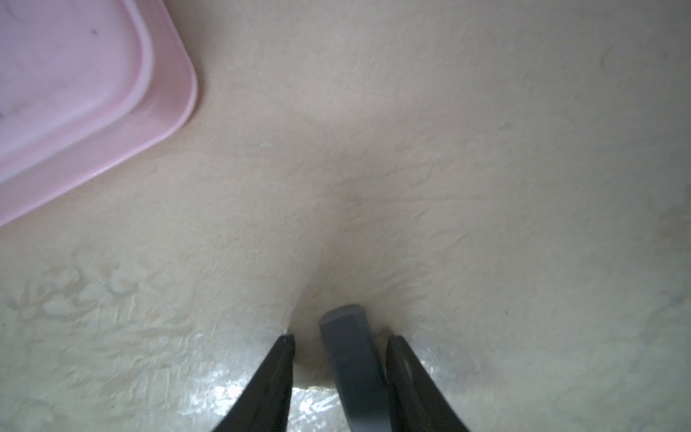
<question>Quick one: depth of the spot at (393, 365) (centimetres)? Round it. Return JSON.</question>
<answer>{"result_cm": 9}</answer>
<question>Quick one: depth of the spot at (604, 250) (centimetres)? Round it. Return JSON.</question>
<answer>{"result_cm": 10}</answer>
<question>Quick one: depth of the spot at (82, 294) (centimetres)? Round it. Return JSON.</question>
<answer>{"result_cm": 10}</answer>
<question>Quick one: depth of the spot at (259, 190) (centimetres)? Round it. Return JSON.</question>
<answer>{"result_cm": 10}</answer>
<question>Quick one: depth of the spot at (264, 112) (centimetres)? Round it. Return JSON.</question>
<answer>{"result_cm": 9}</answer>
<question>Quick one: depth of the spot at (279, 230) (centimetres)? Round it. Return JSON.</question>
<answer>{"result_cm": 10}</answer>
